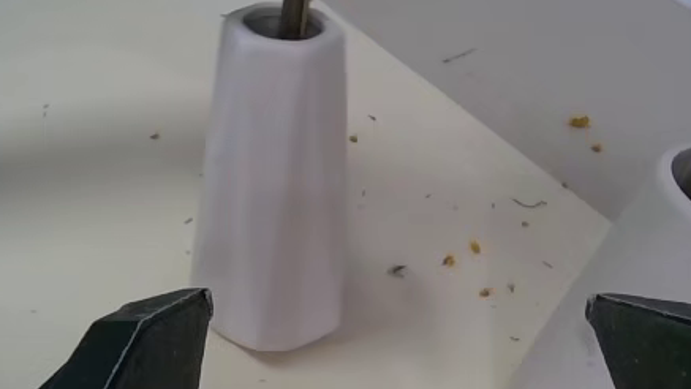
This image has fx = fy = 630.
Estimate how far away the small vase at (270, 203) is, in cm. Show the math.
Physical span ≈ 15.1 cm
Edges: (266, 350), (276, 5)
Apparent span = √((276 − 266)² + (350 − 5)²) = 345 px
Distance from the camera = focal length × physical span ÷ apparent span = 630 × 15.1 ÷ 345 = 27.6 cm
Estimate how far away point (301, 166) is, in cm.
24.1
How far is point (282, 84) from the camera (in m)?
0.222
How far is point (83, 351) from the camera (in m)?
0.071
